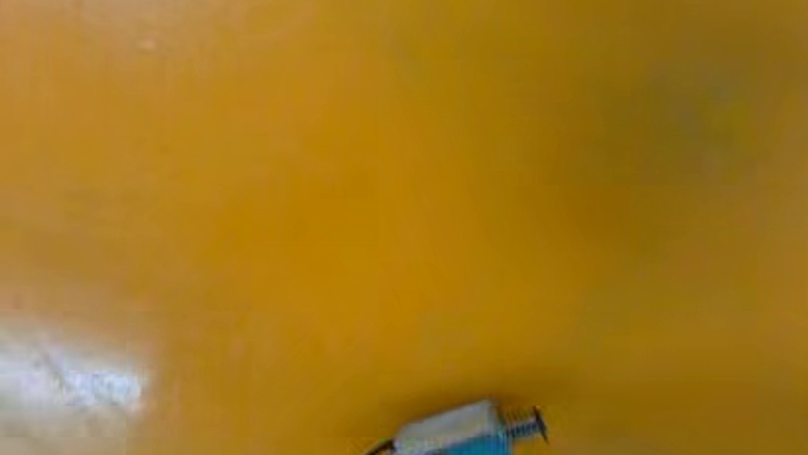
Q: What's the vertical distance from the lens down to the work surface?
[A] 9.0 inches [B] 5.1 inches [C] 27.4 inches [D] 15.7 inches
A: B
